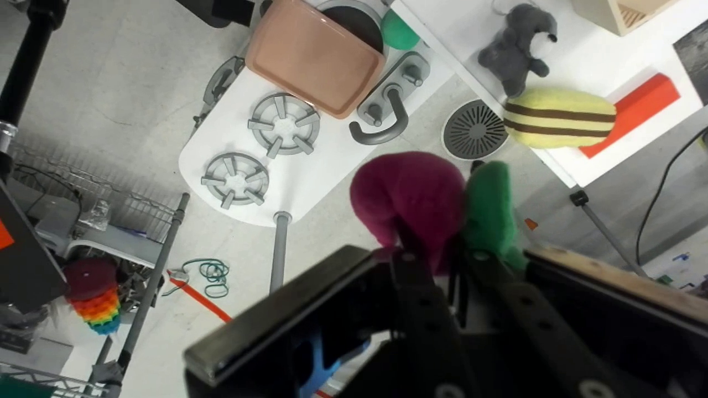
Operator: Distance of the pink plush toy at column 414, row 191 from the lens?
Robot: 146 millimetres
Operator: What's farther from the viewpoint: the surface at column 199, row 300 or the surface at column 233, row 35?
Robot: the surface at column 199, row 300
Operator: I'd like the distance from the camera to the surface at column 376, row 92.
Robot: 758 millimetres
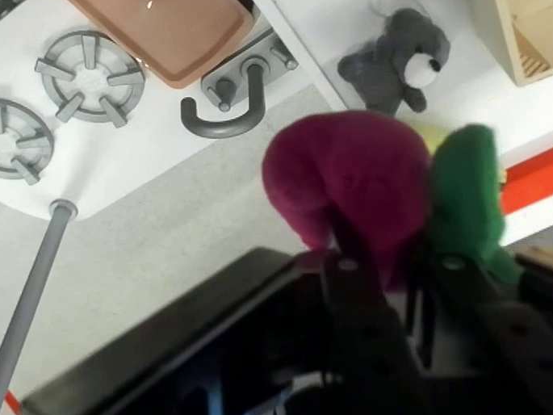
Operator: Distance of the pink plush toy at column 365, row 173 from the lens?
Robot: 151 millimetres
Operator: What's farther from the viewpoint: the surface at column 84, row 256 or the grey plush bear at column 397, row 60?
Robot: the surface at column 84, row 256
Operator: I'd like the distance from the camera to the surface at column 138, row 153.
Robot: 854 millimetres
